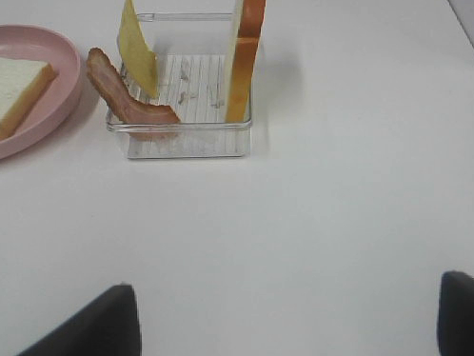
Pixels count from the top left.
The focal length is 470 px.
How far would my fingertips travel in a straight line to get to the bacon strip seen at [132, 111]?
0.369 meters
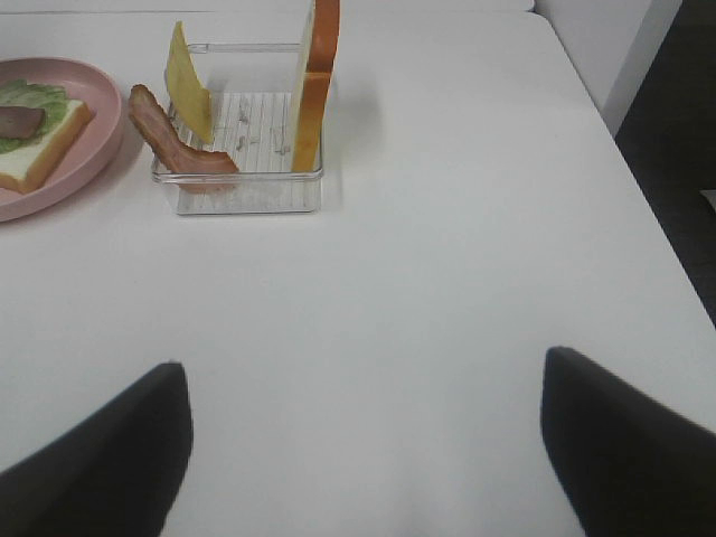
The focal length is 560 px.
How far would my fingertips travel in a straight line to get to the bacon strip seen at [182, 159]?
0.369 meters
